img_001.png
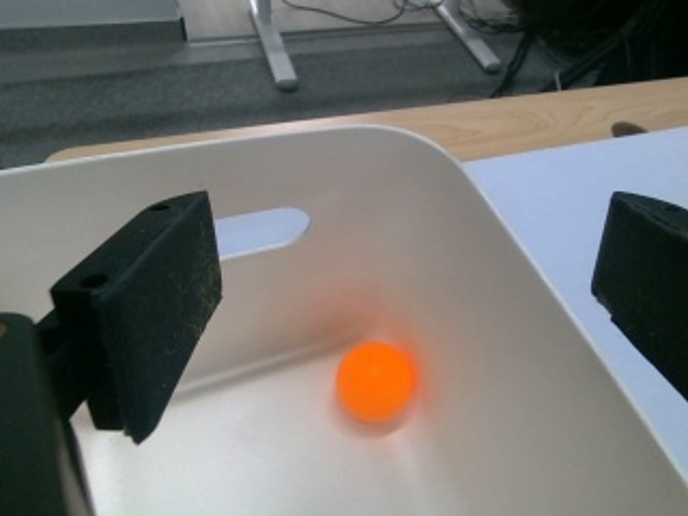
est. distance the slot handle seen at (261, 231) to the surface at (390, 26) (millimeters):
1823
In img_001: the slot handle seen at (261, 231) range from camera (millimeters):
323
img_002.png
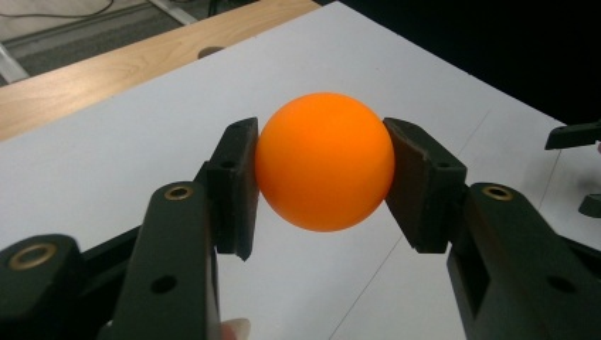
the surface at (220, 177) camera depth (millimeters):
80
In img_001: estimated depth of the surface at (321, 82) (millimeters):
1590
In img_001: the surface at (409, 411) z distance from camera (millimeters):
247
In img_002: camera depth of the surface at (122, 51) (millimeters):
391
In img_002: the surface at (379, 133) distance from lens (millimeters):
96
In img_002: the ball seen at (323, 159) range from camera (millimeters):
90
